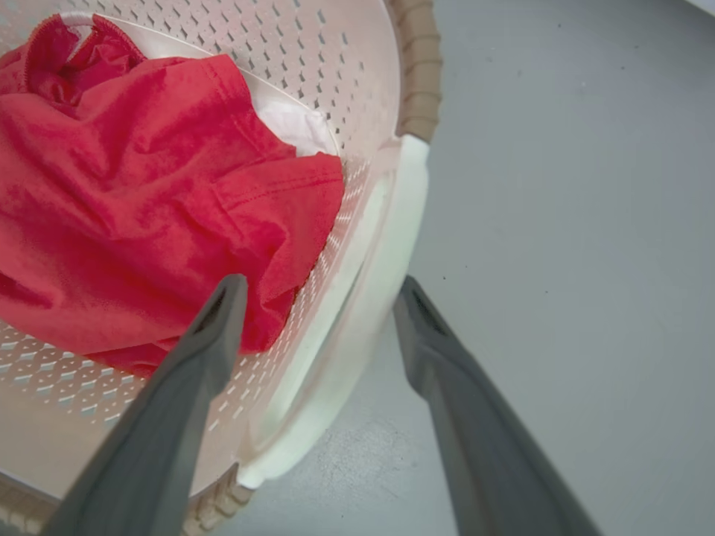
Operator: Would you say the red garment at <135, 209> sits under 9 cm away from the camera? (yes/no)
Robot: No.
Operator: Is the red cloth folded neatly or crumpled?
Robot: The red cloth is crumpled.
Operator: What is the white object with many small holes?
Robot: It is a plastic basket.
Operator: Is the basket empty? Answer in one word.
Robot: No
Operator: how far away is the surface at <270, 158> from the camera in this shot
[centimetres]
Robot: 21.0 cm.
